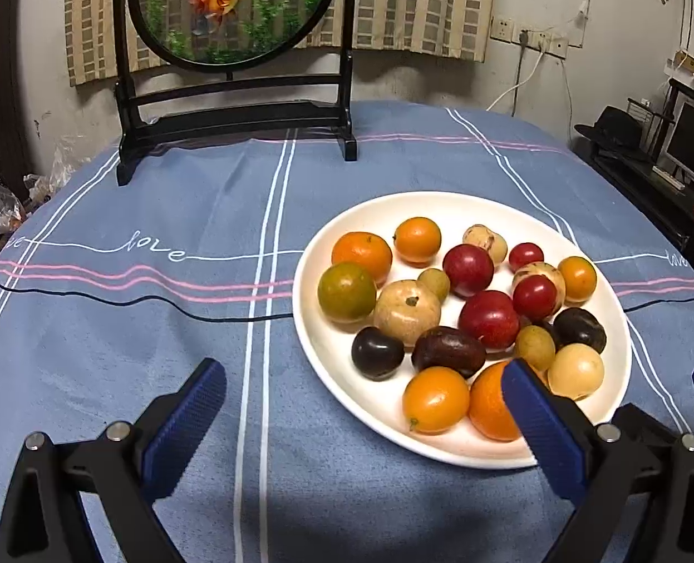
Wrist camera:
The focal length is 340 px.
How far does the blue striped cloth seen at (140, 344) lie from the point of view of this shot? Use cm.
Looks like 20.3 centimetres.
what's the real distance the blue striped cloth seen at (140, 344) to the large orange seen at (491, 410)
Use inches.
Straight line: 8.8 inches.
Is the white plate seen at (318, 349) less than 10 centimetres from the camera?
no
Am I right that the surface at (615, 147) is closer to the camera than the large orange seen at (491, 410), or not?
no
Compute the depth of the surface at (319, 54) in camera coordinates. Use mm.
Its depth is about 914 millimetres.
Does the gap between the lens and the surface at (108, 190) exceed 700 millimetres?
no
